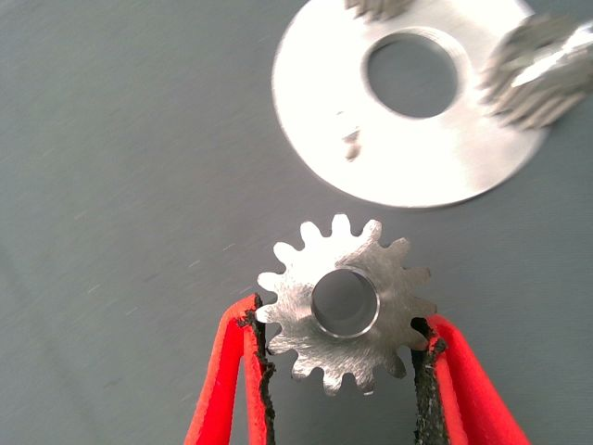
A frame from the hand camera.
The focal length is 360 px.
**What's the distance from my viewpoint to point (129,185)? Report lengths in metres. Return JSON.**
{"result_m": 0.181}

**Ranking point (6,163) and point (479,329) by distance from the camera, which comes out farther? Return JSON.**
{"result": "point (6,163)"}

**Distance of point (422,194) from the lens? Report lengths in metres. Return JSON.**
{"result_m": 0.169}

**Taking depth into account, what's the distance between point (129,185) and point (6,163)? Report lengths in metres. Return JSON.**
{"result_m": 0.069}

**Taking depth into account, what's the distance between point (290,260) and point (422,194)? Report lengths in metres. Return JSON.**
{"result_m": 0.107}

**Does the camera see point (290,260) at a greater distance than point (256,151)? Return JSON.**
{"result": false}

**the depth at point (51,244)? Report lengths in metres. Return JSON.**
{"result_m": 0.176}

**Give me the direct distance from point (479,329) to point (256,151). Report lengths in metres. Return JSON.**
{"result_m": 0.135}

